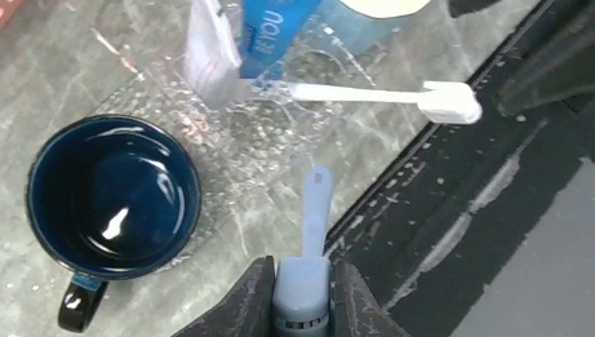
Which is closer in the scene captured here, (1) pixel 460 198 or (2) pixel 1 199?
(2) pixel 1 199

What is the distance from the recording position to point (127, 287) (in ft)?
1.25

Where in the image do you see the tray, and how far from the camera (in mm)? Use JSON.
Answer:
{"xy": [267, 158], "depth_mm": 413}

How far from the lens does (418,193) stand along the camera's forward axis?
0.43 meters

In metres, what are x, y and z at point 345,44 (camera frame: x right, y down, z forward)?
(0.031, -0.079, 0.362)

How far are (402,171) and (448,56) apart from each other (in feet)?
0.34

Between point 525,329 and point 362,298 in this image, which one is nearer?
point 362,298

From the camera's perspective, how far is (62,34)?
1.303 ft

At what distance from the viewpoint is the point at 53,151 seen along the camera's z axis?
1.001 ft

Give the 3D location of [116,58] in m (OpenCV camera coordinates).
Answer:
(-0.125, -0.076, 0.402)

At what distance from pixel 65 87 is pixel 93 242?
0.11 m

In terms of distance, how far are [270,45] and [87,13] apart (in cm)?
15.1

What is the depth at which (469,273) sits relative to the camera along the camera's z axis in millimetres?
428

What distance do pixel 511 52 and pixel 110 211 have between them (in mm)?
342

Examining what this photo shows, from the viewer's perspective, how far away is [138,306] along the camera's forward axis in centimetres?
38.1

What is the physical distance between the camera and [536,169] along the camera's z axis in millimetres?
452

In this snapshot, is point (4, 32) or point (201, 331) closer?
point (201, 331)

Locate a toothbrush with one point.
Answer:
[314, 204]

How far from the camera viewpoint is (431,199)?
17.05 inches
